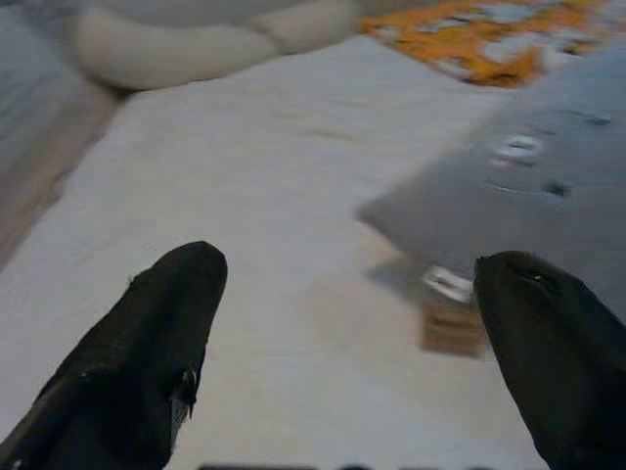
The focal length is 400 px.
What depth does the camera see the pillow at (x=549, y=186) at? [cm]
24 centimeters
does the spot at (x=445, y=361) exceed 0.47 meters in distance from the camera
nope
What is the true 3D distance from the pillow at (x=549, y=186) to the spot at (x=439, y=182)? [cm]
7 centimeters
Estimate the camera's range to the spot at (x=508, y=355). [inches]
3 inches
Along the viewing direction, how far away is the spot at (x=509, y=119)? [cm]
29 centimeters
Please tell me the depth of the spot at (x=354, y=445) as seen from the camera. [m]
0.27 meters
